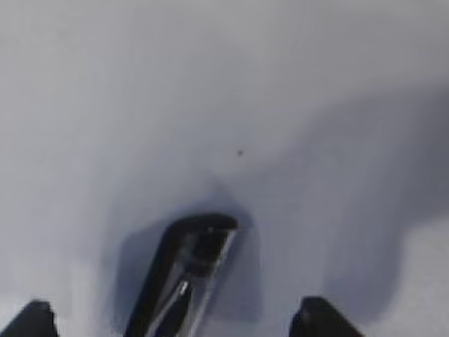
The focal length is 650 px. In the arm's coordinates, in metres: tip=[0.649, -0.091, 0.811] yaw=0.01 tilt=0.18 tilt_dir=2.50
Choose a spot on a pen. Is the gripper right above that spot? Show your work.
Pen: at (193, 249)
Spot straight below the gripper: (174, 301)
Gap right in the image ~ 0.003 m
Gap up in the image ~ 0.011 m
Image right, in the arm's axes = (cos(yaw), sin(yaw)) = (cos(0.01), sin(0.01)) = (1.000, 0.010)
Image up, in the arm's axes = (-sin(yaw), cos(yaw)) = (-0.010, 1.000)
Move = gap right * image right + gap up * image up = 0.003 * (1.000, 0.010) + 0.011 * (-0.010, 1.000) = (0.003, 0.011) m
New position = tip + move = (0.649, -0.091) + (0.003, 0.011) = (0.652, -0.080) m
Distance to move = sqrt(0.003**2 + 0.011**2) = 0.011 m
Lined up (within 0.02 m)? 0.011 < 0.02, so yes
